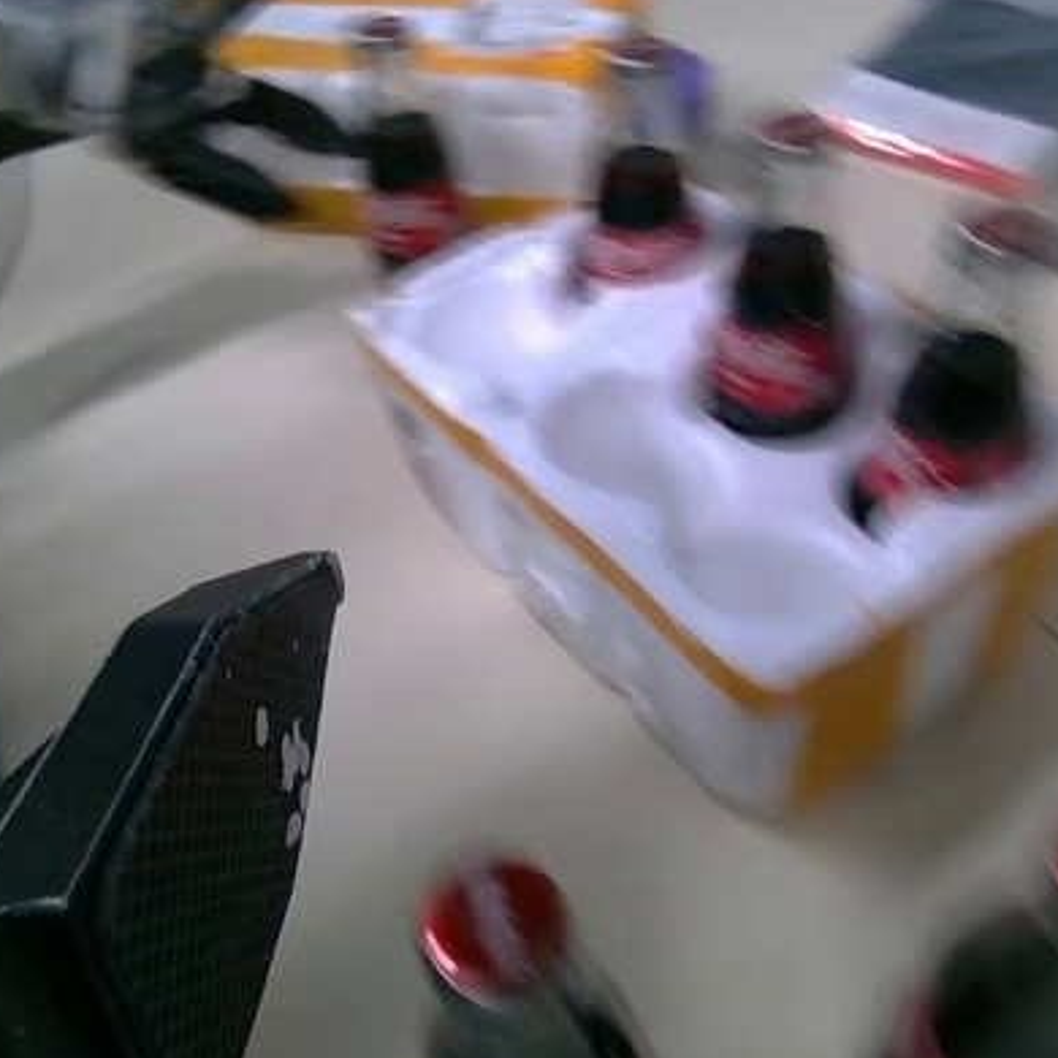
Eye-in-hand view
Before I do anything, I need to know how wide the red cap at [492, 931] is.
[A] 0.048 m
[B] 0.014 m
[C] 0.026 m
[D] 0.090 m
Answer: C
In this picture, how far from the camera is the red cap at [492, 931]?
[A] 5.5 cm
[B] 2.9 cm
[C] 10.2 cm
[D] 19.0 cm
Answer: D
